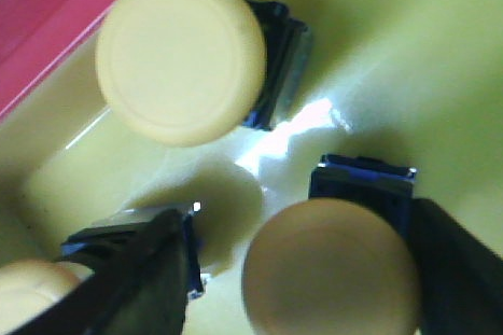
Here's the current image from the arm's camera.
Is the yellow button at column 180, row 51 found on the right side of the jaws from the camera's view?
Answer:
no
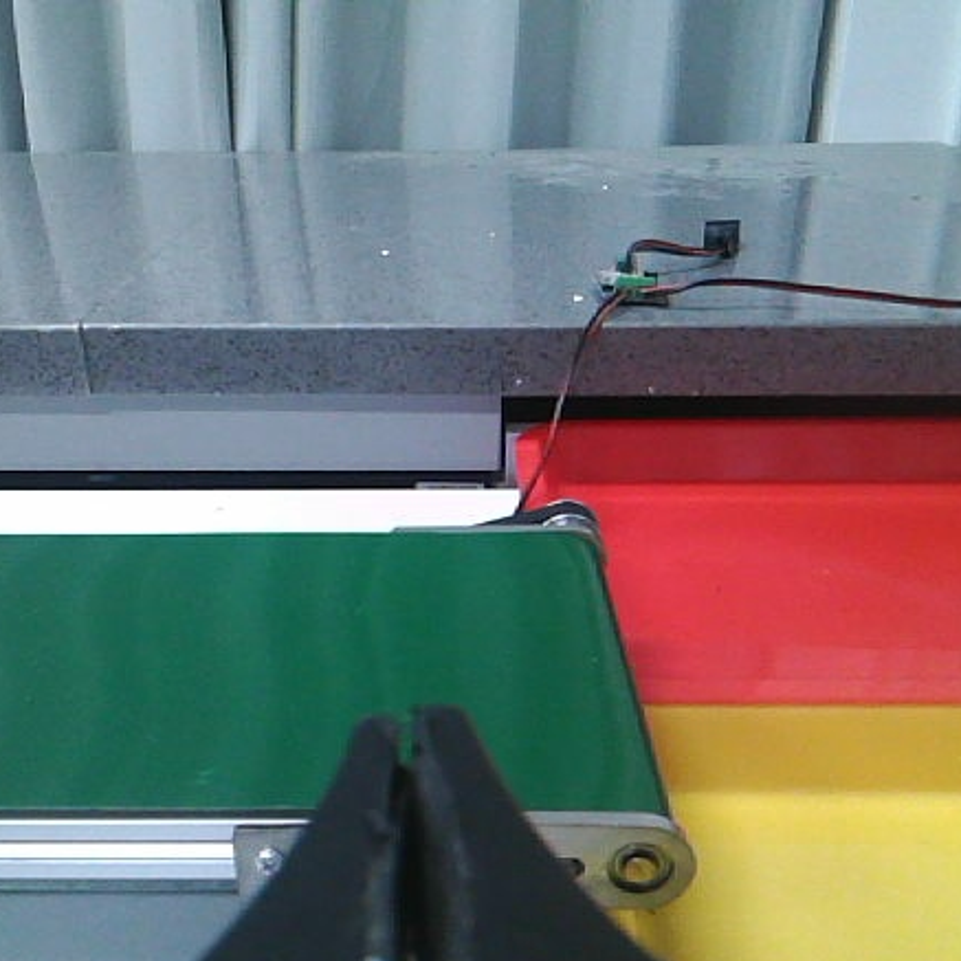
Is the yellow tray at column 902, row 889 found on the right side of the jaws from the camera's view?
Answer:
yes
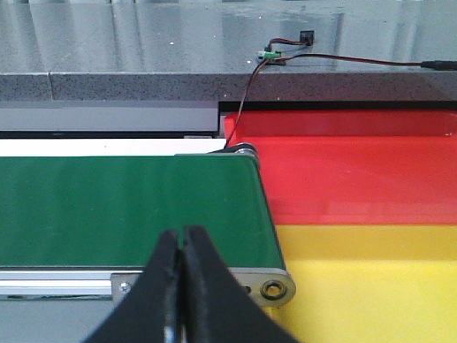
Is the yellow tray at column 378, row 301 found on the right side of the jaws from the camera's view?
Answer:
yes
